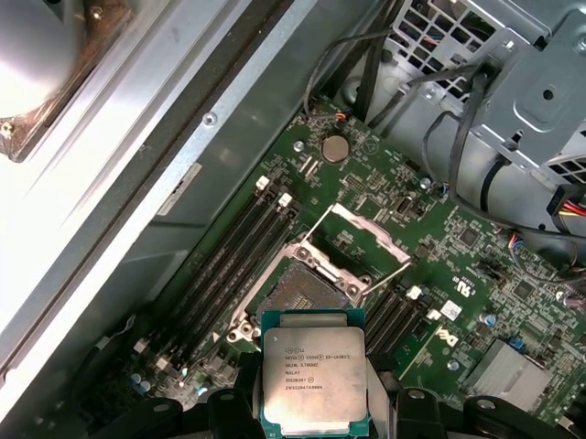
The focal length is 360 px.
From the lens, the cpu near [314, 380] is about 141 mm away.
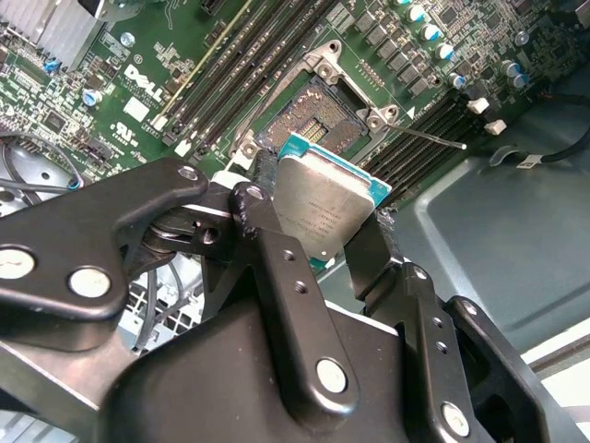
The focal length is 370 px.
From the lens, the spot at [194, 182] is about 100 mm away.
